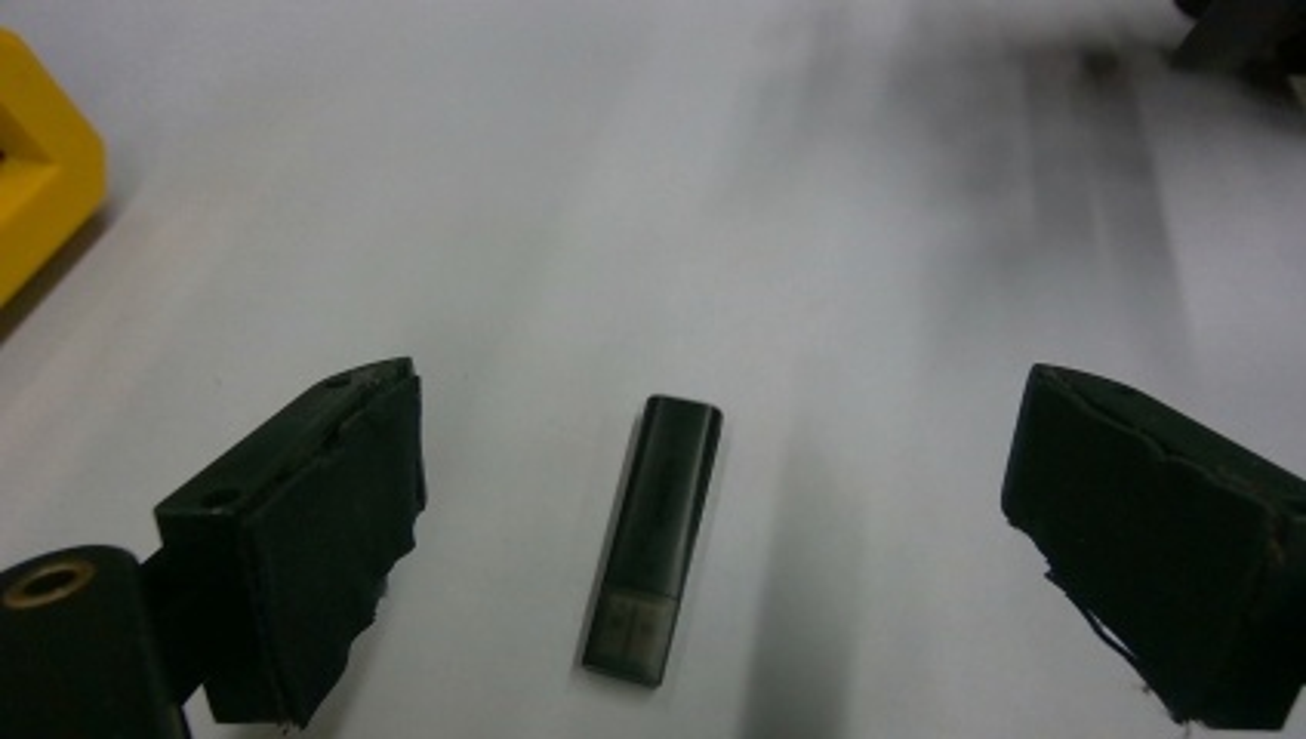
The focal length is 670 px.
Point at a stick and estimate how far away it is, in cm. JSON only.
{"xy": [654, 537], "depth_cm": 13.8}
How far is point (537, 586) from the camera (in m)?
0.140
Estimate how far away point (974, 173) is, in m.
0.217
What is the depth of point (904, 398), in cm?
16.8
